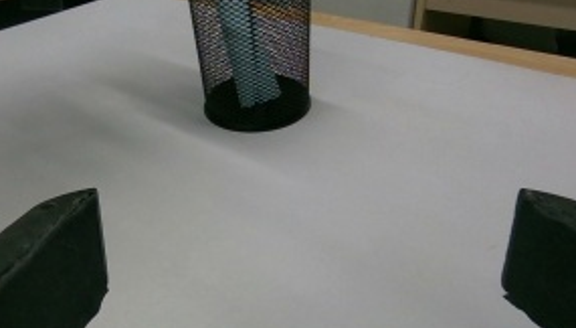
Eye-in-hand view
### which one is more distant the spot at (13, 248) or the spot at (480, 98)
The spot at (480, 98) is the farther one.

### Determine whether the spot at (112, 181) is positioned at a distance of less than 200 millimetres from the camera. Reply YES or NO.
NO

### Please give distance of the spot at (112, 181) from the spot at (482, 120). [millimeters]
Roughly 254 millimetres.

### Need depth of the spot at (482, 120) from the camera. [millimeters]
316 millimetres, roughly.

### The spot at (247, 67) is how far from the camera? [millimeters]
It's about 288 millimetres away.

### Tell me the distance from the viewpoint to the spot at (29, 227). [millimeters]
The depth is 70 millimetres.

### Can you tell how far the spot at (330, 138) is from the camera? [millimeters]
Close to 304 millimetres.

